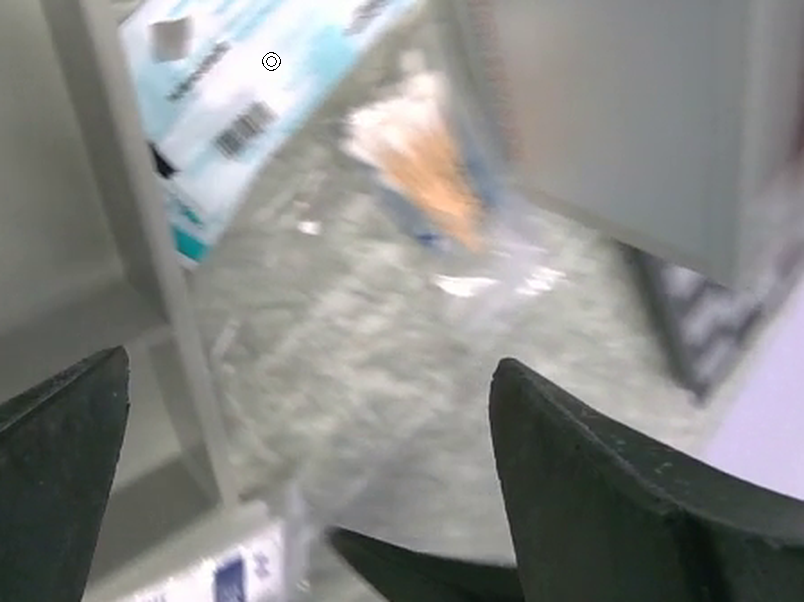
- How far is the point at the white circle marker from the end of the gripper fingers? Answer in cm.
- 10.8 cm
